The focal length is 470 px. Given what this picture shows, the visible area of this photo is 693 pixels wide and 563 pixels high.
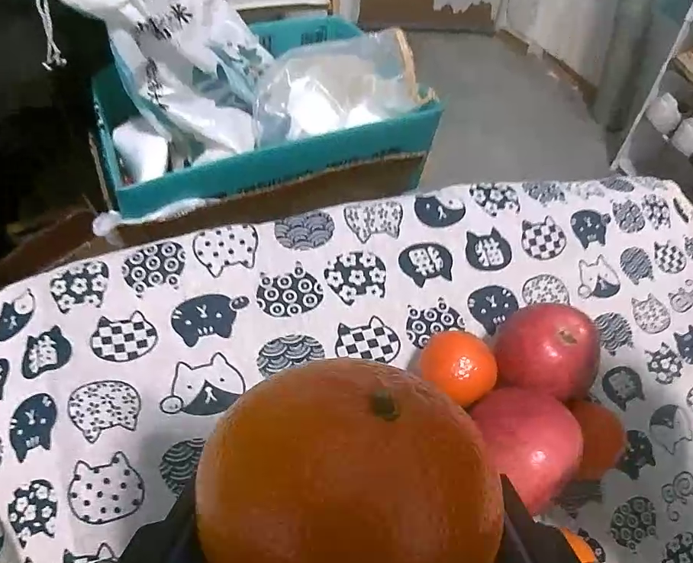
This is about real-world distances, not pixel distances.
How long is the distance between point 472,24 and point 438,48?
305 mm

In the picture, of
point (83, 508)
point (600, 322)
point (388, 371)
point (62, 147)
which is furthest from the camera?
point (62, 147)

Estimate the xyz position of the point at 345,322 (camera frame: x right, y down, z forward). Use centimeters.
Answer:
(-0.1, 2.6, 29.5)

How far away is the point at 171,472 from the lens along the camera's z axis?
216 millimetres

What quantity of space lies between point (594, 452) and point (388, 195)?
1.267 ft

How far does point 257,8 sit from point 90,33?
260 mm

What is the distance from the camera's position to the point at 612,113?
1249 millimetres

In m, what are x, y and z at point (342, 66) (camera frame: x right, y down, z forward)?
(-0.004, -0.233, 0.468)

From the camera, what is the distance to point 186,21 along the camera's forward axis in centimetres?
45.7

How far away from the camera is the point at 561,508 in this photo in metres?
0.239

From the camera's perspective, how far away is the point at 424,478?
7.4cm

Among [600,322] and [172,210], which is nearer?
[600,322]

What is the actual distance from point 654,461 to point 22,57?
679 millimetres

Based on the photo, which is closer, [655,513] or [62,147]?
[655,513]

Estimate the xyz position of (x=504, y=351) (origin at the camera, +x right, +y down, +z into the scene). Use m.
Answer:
(0.092, 0.038, 0.258)

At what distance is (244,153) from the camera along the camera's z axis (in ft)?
1.343

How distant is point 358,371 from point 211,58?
43.7 cm

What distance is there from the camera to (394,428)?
79 mm

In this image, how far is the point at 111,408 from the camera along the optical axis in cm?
22.5

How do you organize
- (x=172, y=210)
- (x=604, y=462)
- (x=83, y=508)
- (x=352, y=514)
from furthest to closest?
(x=172, y=210) → (x=604, y=462) → (x=83, y=508) → (x=352, y=514)

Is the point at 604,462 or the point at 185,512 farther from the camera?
the point at 604,462

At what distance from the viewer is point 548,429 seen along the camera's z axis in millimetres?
200

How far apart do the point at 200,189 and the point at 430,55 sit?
1.287 metres
